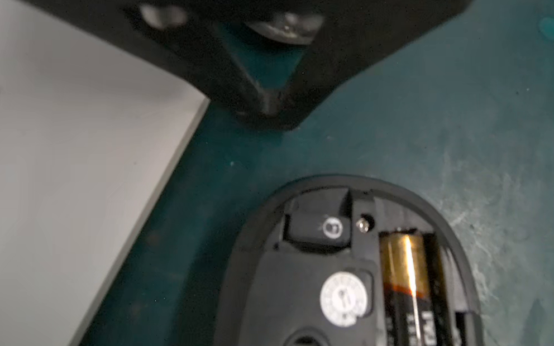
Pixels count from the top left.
In this image, which is closer: the black mouse located at (343,342) or the point at (158,161)?
=> The black mouse located at (343,342)
From where this photo was taken, how far away is the battery located at (417,342)?
=> 7.0 cm
The point at (348,120) and the point at (396,312): which is further from the camera?
=> The point at (348,120)
Which sits further from the lens, the small black block located at (321,228) or the point at (425,136)?
=> The point at (425,136)
Give the 3D distance separating the small black block located at (321,228) and the battery located at (417,342).
=> 2.9 cm
